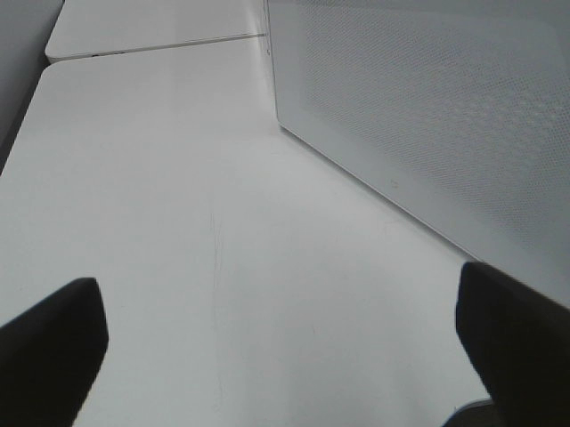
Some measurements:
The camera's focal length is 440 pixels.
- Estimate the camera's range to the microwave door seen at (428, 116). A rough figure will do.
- 14in
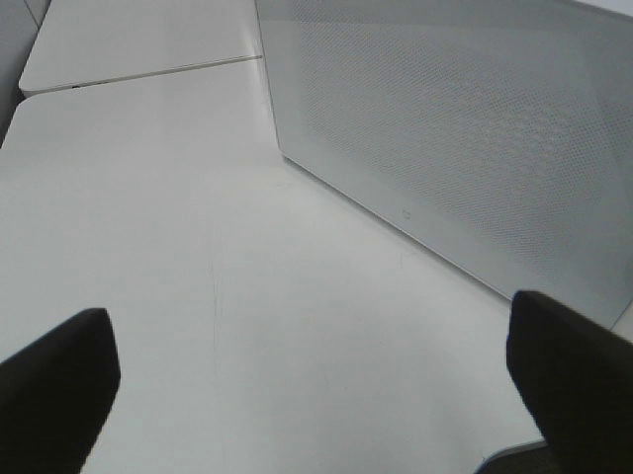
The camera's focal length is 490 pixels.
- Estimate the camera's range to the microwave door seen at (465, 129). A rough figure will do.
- 13in
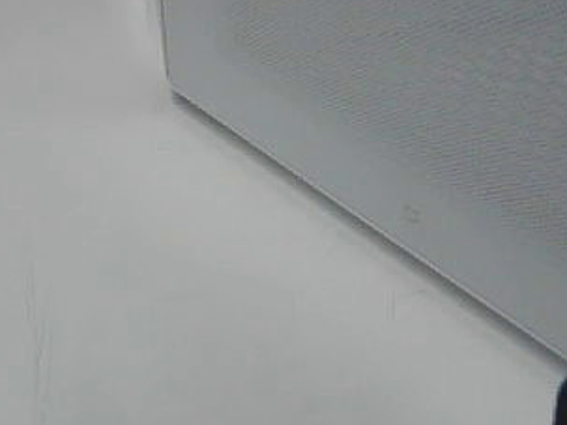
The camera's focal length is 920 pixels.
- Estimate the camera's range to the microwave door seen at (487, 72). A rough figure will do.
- 14in
